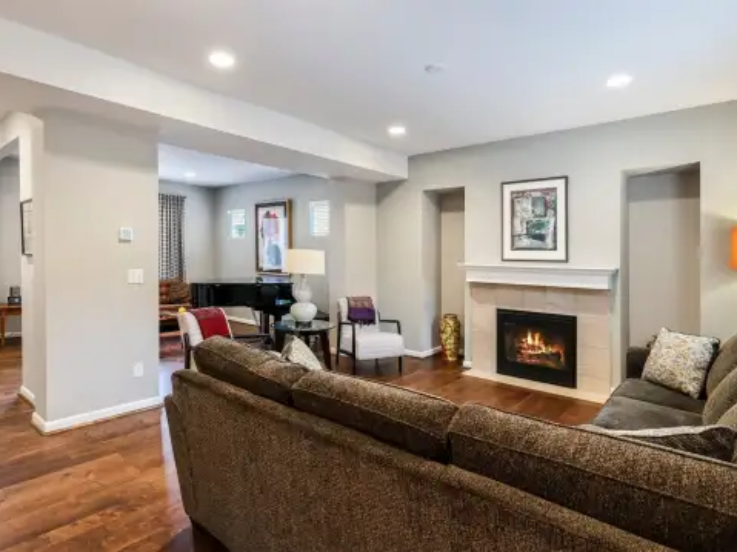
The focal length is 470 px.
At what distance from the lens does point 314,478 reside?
60.5 inches

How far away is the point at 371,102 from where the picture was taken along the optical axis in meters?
3.89

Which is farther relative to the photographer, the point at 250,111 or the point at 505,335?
the point at 505,335

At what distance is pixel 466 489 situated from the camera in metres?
1.17

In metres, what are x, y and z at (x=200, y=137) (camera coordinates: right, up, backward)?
(-1.42, 1.17, -3.94)

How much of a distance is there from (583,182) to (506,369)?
6.80 feet

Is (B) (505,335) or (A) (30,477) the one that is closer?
(A) (30,477)

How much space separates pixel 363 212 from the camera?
6212 mm

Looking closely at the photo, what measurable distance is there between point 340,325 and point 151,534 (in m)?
3.60

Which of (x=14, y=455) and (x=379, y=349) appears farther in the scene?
(x=379, y=349)

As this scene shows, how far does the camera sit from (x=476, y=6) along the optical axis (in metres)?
2.44

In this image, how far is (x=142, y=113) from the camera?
331cm

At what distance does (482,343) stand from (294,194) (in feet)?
13.9

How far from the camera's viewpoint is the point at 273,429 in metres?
1.68

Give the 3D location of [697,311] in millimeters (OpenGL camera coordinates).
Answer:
(3021, -325, -4420)

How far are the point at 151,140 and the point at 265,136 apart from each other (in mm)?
937

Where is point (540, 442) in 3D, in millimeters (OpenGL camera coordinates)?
(413, -400, -1146)

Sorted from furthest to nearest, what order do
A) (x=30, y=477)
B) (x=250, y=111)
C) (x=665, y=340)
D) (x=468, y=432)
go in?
(x=250, y=111), (x=665, y=340), (x=30, y=477), (x=468, y=432)

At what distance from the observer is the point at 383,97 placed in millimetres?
3786

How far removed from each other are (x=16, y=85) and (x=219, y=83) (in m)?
1.26

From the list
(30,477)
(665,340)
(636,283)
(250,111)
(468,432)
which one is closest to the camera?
(468,432)

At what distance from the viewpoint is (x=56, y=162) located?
337cm

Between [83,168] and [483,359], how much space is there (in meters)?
4.26
